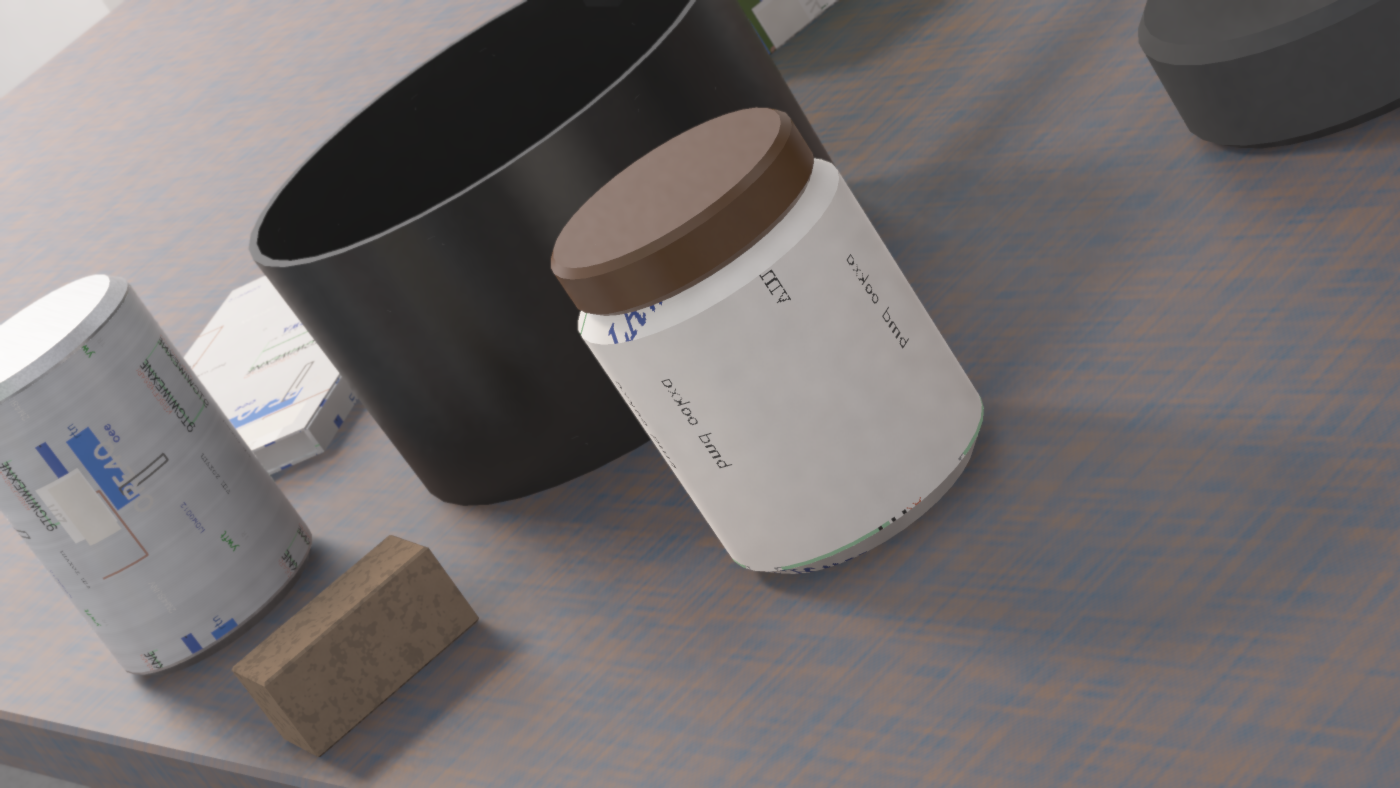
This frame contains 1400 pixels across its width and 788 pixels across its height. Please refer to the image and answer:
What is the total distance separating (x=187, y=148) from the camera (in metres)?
1.629

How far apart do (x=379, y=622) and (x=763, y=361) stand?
171mm

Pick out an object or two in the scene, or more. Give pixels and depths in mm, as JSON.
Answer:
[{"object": "can", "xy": [137, 482], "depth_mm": 987}, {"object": "box", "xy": [355, 644], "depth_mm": 899}]

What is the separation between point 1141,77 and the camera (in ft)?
3.221

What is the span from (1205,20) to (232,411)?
434mm

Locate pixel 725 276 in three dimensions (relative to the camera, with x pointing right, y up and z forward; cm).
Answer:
(0.6, 2.8, 78.3)

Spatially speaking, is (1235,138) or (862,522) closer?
(862,522)

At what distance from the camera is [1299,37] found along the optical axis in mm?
852

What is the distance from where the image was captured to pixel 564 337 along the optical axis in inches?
37.12

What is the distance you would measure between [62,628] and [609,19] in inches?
11.14

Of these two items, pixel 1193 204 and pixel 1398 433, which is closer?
pixel 1398 433

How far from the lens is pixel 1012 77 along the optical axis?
104.5 centimetres

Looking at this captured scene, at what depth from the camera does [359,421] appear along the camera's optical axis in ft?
3.681

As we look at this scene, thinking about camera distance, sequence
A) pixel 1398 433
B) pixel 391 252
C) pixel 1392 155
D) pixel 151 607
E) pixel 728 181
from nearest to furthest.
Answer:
pixel 1398 433
pixel 728 181
pixel 1392 155
pixel 391 252
pixel 151 607

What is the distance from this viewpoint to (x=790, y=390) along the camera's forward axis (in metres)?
0.791

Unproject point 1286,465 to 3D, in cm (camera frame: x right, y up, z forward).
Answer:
(13.3, -1.6, 73.2)

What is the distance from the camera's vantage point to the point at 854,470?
80.0 cm

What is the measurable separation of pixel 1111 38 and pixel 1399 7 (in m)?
0.188
